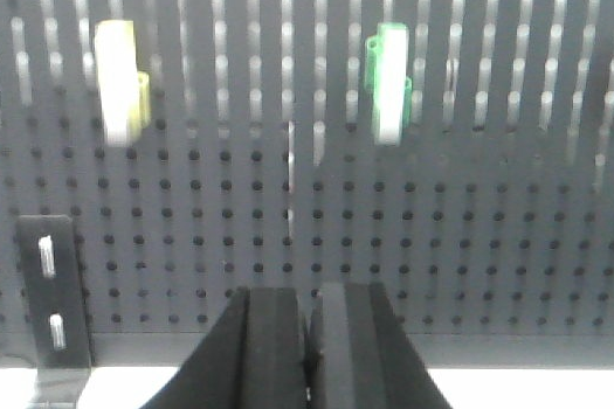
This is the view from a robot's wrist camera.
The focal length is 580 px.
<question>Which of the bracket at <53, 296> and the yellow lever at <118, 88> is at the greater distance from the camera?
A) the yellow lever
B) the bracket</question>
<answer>B) the bracket</answer>
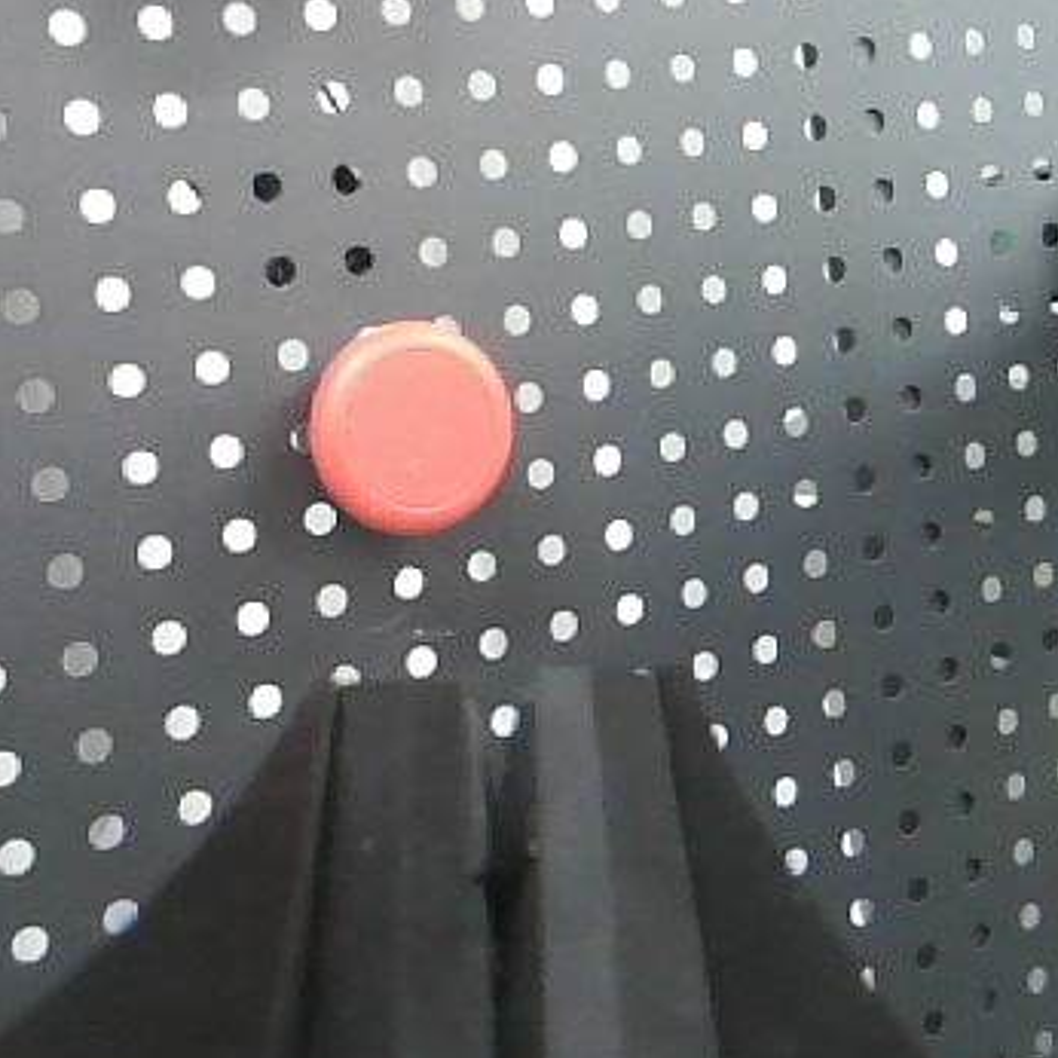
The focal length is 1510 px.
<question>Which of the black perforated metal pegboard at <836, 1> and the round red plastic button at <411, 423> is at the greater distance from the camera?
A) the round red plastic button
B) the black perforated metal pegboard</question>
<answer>B) the black perforated metal pegboard</answer>
